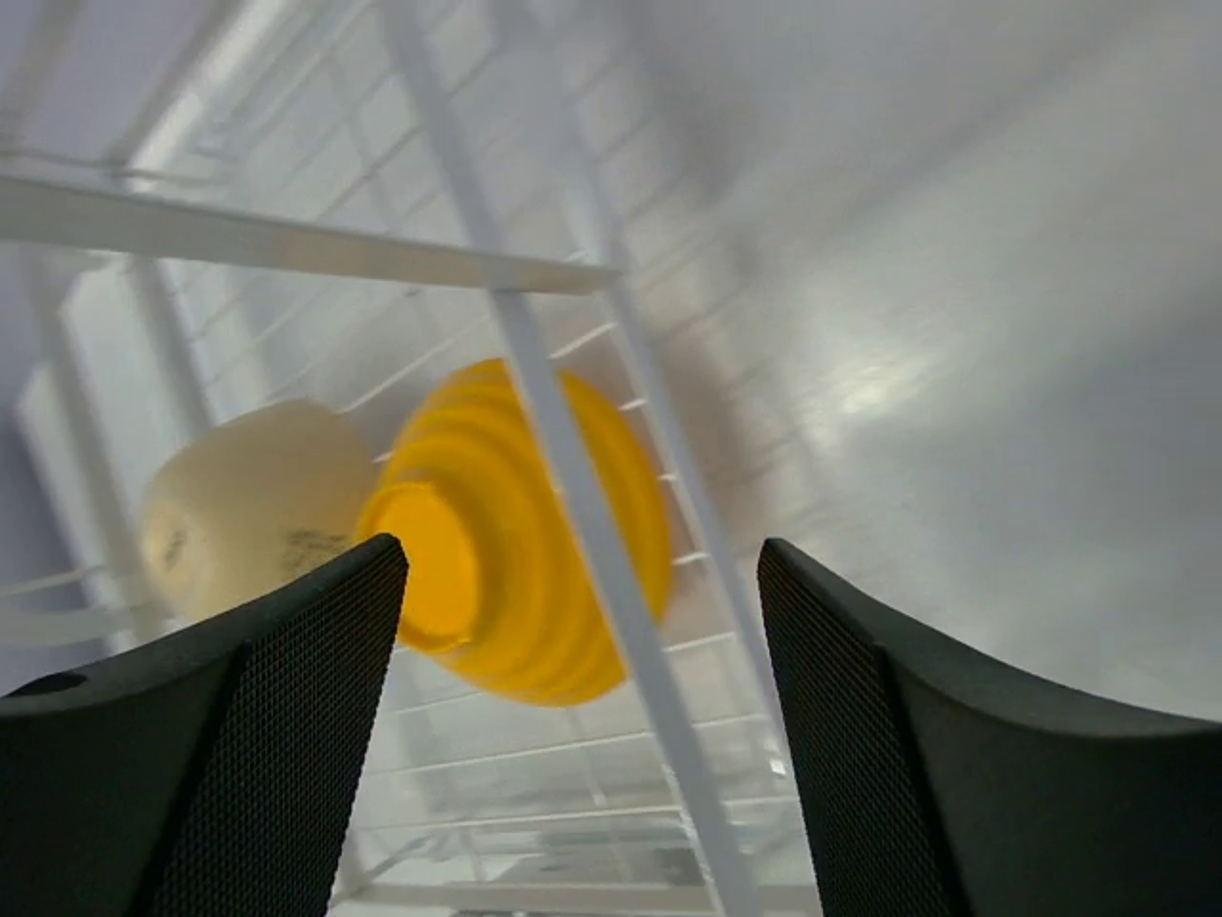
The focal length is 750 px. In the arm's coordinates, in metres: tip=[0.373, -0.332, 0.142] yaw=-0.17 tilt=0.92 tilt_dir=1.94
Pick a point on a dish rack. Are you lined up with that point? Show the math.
Dish rack: pixel (485, 132)
Where the gripper would land if it went straight down: (809, 474)
Error right in the image ≈ -0.146 m
Error up in the image ≈ 0.135 m
Image right, in the arm's axes = (cos(yaw), sin(yaw)) = (cos(-0.17), sin(-0.17)) = (0.986, -0.169)
Image up, in the arm's axes = (-sin(yaw), cos(yaw)) = (0.169, 0.986)
Move = error right × image right + error up × image up = -0.146 × (0.986, -0.169) + 0.135 × (0.169, 0.986) = (-0.121, 0.158) m
New position = tip + move = (0.373, -0.332) + (-0.121, 0.158) = (0.252, -0.174) m
Distance to move = √((-0.121)² + 0.158²) = 0.199 m
Lined up (within 0.02 m)? 0.199 ≥ 0.02, so no
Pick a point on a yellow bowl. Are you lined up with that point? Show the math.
Yellow bowl: pixel (503, 606)
Where the gripper would land if it went straight down: (809, 474)
Error right in the image ≈ -0.065 m
Error up in the image ≈ -0.036 m
Image right, in the arm's axes = (cos(yaw), sin(yaw)) = (cos(-0.17), sin(-0.17)) = (0.986, -0.169)
Image up, in the arm's axes = (-sin(yaw), cos(yaw)) = (0.169, 0.986)
Move = error right × image right + error up × image up = -0.065 × (0.986, -0.169) + (-0.036) × (0.169, 0.986) = (-0.070, -0.025) m
New position = tip + move = (0.373, -0.332) + (-0.070, -0.025) = (0.303, -0.357) m
Distance to move = √((-0.070)² + (-0.025)²) = 0.074 m
Lined up (within 0.02 m)? 0.074 ≥ 0.02, so no
